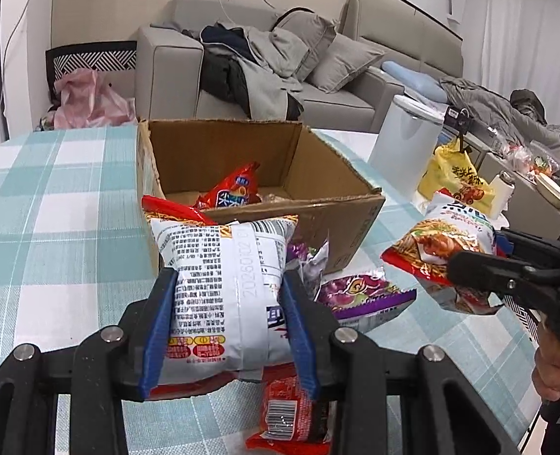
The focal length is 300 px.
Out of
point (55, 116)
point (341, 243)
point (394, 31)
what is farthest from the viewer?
point (394, 31)

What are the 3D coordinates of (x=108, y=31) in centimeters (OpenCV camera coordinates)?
(-95.1, -113.0, 125.9)

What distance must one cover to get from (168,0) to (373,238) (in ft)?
5.740

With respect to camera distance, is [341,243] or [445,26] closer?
[341,243]

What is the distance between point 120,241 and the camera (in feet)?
0.994

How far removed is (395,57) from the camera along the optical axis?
2187 millimetres

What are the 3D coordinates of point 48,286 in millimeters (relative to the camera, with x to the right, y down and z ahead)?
(-221, 65, 228)

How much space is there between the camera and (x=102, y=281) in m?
0.259

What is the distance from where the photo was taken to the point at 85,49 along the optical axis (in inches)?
47.60

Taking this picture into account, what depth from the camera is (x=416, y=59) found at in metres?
2.356

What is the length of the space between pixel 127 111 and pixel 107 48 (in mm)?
434

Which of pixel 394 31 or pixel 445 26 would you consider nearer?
pixel 394 31

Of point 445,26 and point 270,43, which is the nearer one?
point 270,43

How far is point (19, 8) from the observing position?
0.608 meters

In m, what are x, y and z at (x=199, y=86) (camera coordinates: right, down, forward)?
(-0.300, -0.542, 1.043)

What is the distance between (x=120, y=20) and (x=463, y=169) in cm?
184.1

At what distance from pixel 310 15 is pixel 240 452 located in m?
1.728

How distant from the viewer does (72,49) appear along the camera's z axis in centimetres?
116.3

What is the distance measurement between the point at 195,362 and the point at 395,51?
2786 millimetres

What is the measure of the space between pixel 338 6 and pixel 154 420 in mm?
2480

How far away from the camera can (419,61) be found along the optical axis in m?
2.390

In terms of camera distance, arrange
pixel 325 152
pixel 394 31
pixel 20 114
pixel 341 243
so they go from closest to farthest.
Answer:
1. pixel 341 243
2. pixel 325 152
3. pixel 20 114
4. pixel 394 31

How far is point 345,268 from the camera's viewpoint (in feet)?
1.244
